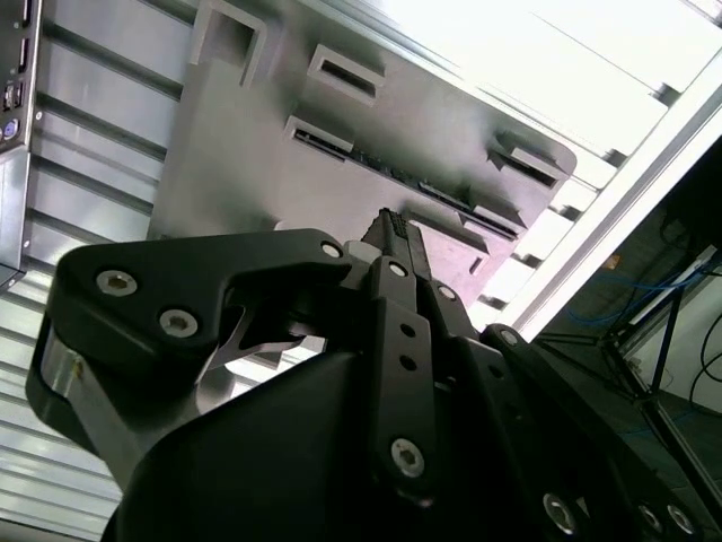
(1) Distance of pixel (x=272, y=501) from the lens? Report lengths in centimetres.
Solution: 5.8 cm.
(2) Tell me the distance from the viewpoint to pixel (x=706, y=243). Report lengths in centimetres.
Solution: 97.6 cm.
(3) camera to pixel (x=592, y=390) distance pls
Report lengths in centimetres.
Solution: 150.6 cm.
